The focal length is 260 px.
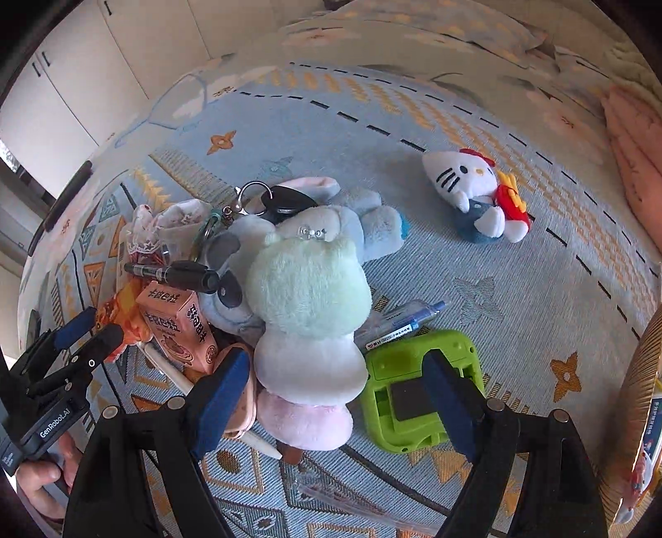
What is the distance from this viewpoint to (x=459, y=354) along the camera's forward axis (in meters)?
0.122

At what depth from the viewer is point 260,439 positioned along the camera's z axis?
0.432ft

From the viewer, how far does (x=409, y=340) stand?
0.130 m

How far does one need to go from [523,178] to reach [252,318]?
0.268 m

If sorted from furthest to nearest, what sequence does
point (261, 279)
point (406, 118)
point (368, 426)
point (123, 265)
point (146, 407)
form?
point (406, 118) > point (123, 265) > point (146, 407) > point (368, 426) > point (261, 279)

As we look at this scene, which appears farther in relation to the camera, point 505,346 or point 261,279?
point 505,346

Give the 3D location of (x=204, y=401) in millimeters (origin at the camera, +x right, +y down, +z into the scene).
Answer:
(-44, 39, 70)

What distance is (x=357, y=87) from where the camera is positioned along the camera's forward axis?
0.265 m

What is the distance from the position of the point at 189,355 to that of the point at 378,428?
11.7cm

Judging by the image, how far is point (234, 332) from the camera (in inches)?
5.29

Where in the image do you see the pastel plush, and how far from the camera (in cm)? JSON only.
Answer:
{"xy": [308, 323], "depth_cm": 9.8}

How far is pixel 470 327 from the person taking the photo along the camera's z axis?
5.78 inches

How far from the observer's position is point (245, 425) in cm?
11.7

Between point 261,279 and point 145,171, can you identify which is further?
point 145,171

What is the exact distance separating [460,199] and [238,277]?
14.4 cm

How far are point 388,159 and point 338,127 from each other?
7.1cm

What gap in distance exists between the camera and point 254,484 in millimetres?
122

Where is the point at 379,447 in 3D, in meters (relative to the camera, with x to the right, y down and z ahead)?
(0.023, 0.087, 0.115)
